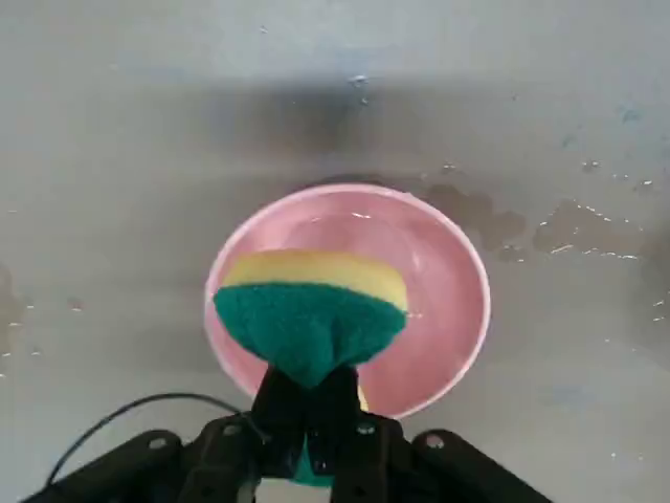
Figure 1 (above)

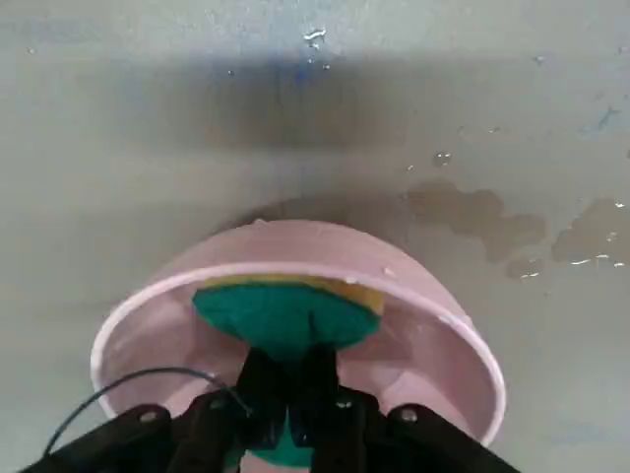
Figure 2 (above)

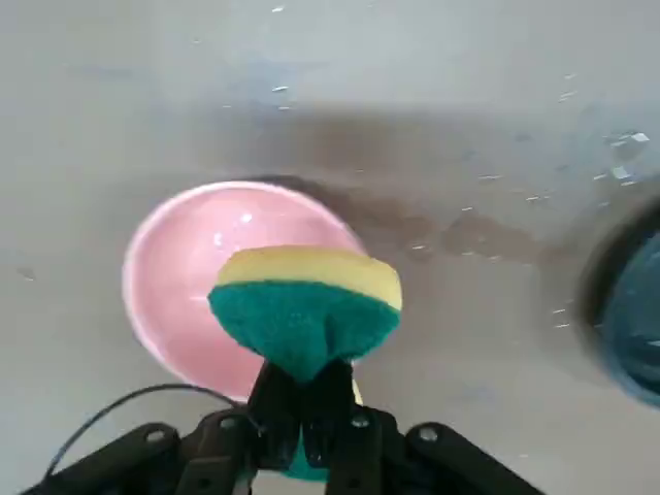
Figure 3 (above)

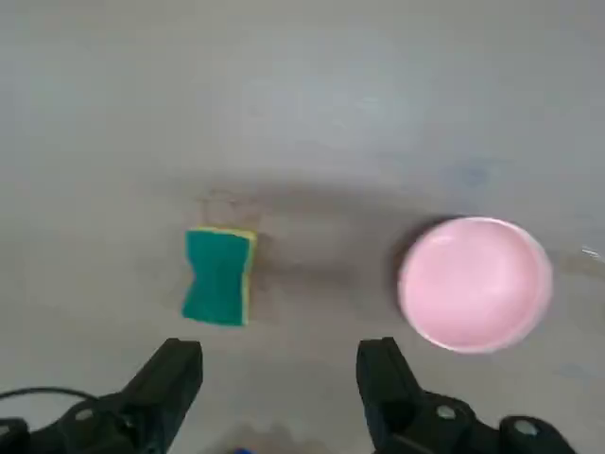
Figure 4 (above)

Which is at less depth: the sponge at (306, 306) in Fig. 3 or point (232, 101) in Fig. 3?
It's the sponge at (306, 306) in Fig. 3.

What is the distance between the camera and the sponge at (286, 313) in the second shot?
Close to 13.6 cm.

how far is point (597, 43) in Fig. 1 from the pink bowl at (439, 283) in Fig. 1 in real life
Somewhere around 13.9 cm.

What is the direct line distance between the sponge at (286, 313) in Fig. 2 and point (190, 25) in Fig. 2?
Approximately 10.7 cm.

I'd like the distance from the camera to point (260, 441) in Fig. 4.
Approximately 46.4 cm.

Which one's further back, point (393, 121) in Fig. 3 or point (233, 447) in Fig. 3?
It would be point (393, 121) in Fig. 3.

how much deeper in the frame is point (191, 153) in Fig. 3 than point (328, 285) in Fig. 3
Estimated 10.5 cm.

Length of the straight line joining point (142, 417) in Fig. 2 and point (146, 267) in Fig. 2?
roughly 8.8 cm

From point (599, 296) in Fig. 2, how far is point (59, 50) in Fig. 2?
I'd say 25.1 cm.

